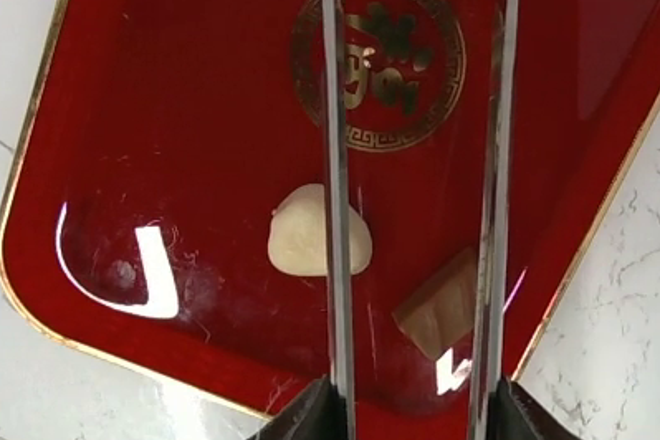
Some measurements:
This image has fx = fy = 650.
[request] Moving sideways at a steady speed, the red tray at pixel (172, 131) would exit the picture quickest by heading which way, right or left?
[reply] Left.
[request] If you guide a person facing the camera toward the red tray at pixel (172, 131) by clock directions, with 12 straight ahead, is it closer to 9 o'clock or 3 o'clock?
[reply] 3 o'clock.
